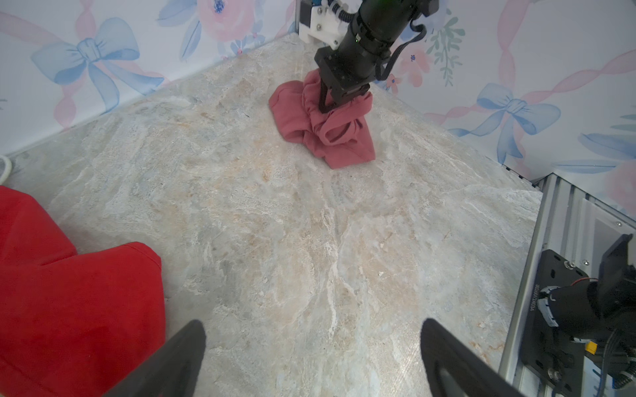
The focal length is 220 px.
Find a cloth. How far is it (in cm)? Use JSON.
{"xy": [334, 134], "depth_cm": 38.9}
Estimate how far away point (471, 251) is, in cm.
36.9
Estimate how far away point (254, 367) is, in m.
0.255
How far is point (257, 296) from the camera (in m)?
0.291
